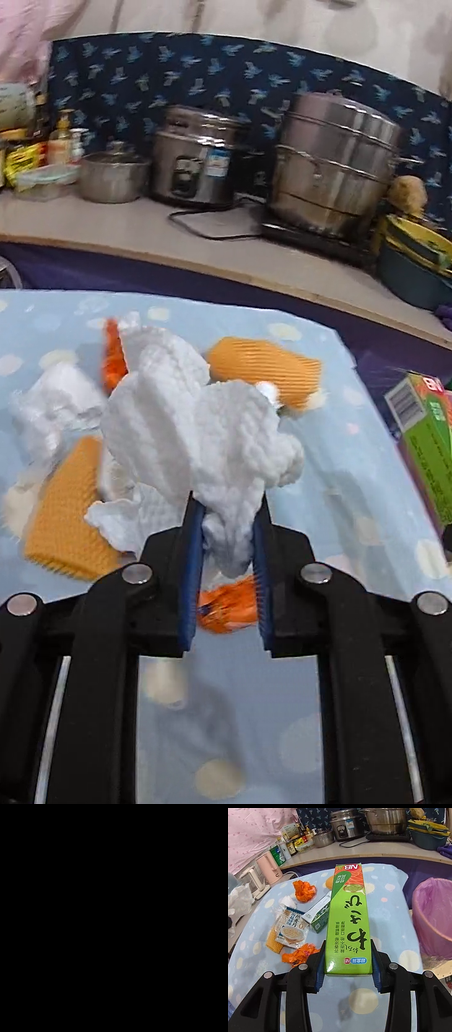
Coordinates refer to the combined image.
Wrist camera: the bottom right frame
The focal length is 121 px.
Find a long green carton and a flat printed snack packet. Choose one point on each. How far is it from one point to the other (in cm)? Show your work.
Long green carton: pixel (348, 919), depth ≈ 11.4 cm
Flat printed snack packet: pixel (291, 928), depth ≈ 29.5 cm
Offset in the image plane ≈ 15.6 cm
Depth offset = 29.5 − 11.4 = 18.1 cm
Distance = √(offset in the image plane² + depth offset²) = √(15.6² + 18.1²) = 23.9 cm
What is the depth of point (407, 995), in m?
0.049
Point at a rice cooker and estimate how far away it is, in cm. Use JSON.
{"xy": [346, 826], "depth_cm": 70.2}
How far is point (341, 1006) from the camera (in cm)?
17.5
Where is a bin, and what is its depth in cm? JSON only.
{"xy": [449, 917], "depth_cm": 32.2}
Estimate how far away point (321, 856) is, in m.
0.669
